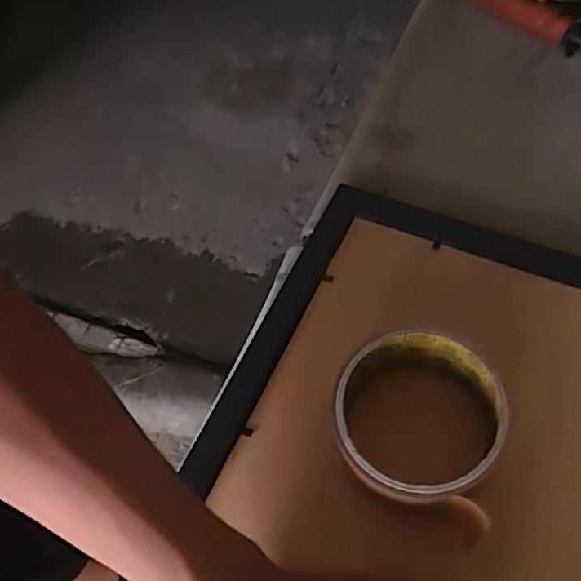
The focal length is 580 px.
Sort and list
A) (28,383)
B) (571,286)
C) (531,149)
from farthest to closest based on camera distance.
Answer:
(531,149) > (571,286) > (28,383)

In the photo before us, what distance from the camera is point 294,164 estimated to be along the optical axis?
58.28 inches

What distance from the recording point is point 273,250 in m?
1.358

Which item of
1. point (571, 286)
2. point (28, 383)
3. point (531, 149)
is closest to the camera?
point (28, 383)

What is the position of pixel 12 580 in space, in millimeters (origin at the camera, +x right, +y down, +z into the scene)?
(-252, 264, 546)

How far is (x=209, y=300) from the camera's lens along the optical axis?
4.407ft

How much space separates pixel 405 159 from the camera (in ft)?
1.473

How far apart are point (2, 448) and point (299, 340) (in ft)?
0.573

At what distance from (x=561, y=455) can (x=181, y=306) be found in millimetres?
1127

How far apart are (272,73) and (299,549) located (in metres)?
1.647

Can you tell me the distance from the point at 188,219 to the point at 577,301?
1210mm

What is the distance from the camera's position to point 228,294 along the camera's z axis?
4.370 feet

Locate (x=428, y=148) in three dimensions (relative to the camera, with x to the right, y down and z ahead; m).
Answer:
(0.108, -0.110, 0.451)

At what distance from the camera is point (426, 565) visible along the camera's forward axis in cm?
28.1

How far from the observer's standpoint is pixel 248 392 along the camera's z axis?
0.353m

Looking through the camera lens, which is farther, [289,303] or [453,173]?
[453,173]

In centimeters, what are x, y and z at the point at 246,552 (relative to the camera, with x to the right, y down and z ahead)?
(-2.0, 12.3, 27.6)

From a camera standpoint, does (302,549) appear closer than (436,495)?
No

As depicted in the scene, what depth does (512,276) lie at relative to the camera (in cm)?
36.0

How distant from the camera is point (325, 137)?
1.517 meters

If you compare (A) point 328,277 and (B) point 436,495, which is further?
(A) point 328,277

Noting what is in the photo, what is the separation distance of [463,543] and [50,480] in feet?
0.629

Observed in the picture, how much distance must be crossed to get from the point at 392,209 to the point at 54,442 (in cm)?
25.0
